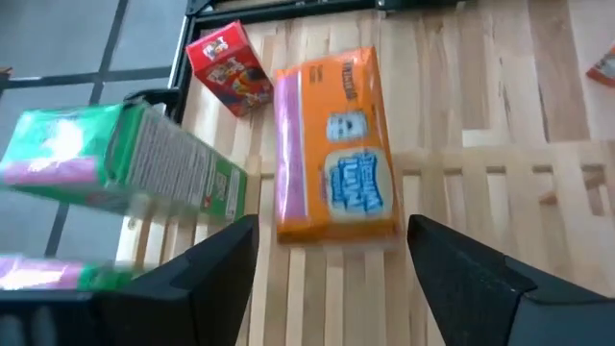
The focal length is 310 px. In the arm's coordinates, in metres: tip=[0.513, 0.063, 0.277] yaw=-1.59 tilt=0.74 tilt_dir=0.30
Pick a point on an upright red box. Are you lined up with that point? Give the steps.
Upright red box: at (229, 66)
Spot straight below the gripper: (370, 257)
Offset right in the picture ≈ -0.158 m
Offset up in the picture ≈ 0.230 m
Picture right, in the arm's axes = (cos(yaw), sin(yaw)) = (cos(-1.59), sin(-1.59)) = (-0.019, -1.000)
Picture up, in the arm's axes = (-sin(yaw), cos(yaw)) = (1.000, -0.019)
Move = offset right × picture right + offset up × picture up = -0.158 × (-0.019, -1.000) + 0.230 × (1.000, -0.019) = (0.233, 0.154) m
Target = tip + move = (0.513, 0.063) + (0.233, 0.154) = (0.746, 0.217) m
Length of the move = √(0.233² + 0.154²) = 0.279 m
Lined up (within 0.02 m)? 0.279 ≥ 0.02, so no
